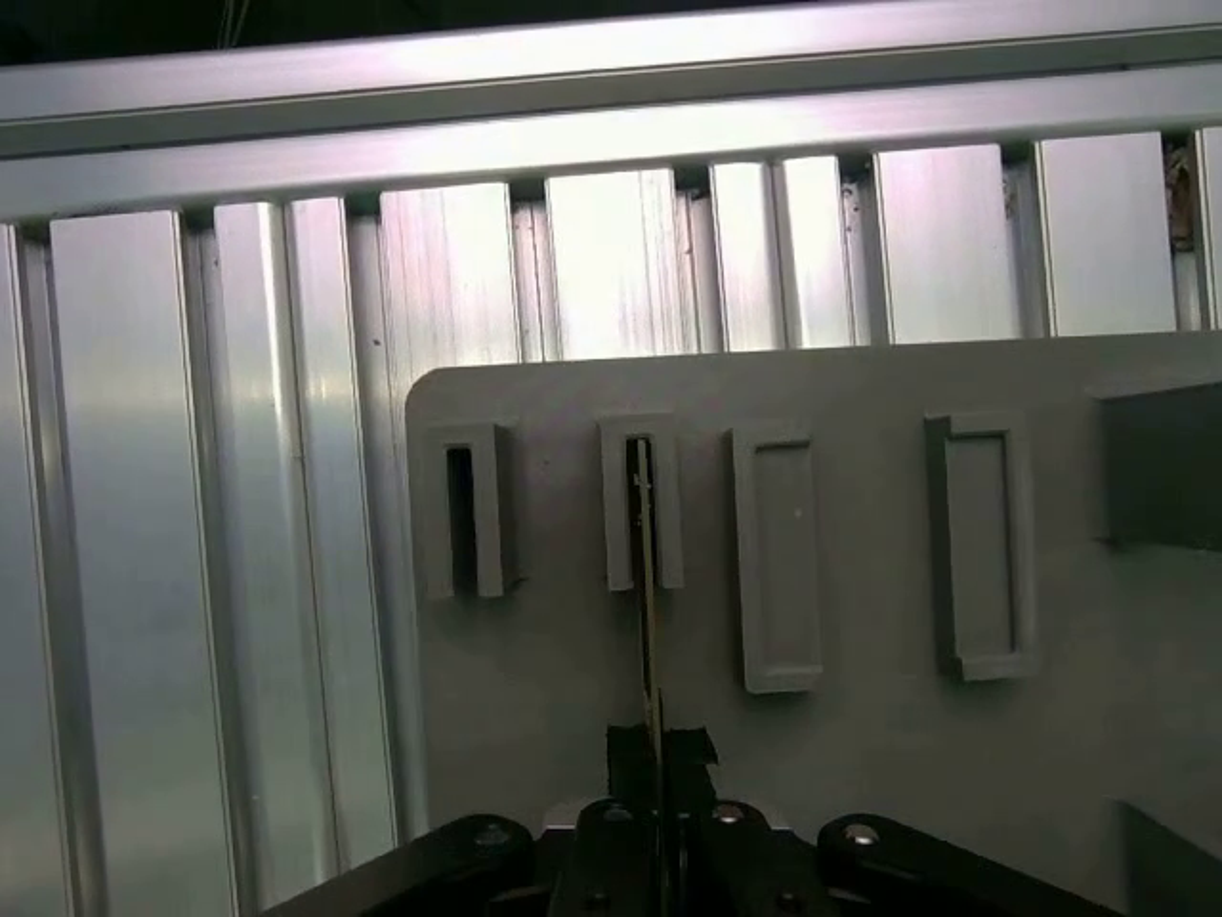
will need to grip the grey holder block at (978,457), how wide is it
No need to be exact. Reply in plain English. 20 mm wide.
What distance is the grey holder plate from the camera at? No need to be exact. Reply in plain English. Depth: 172 mm.
